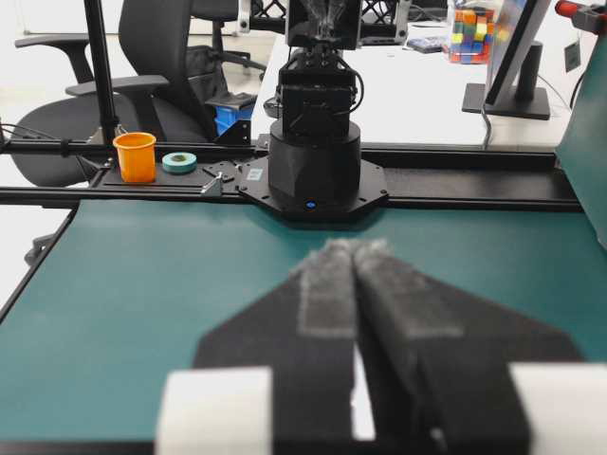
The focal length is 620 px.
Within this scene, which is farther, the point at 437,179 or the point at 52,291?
the point at 437,179

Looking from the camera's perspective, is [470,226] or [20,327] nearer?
[20,327]

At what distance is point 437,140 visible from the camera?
1.07m

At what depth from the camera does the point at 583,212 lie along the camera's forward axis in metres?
0.84

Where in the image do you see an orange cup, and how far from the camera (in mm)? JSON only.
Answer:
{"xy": [136, 156], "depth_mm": 856}

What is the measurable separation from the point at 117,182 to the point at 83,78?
1.32 m

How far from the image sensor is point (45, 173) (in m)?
1.65

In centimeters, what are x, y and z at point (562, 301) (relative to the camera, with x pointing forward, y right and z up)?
(65.8, 28.1, -7.0)

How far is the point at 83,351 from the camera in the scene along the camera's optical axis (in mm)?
567

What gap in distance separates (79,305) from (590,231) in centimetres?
62.6

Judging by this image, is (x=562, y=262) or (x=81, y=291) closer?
(x=81, y=291)

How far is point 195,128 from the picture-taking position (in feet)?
6.29

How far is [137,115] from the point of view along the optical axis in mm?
1710

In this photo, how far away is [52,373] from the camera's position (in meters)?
0.54

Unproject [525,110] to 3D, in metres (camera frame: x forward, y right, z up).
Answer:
(1.223, 0.449, 0.251)

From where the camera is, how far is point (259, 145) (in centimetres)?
100.2

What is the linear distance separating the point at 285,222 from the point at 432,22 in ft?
4.56

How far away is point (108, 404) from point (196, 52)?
2970mm
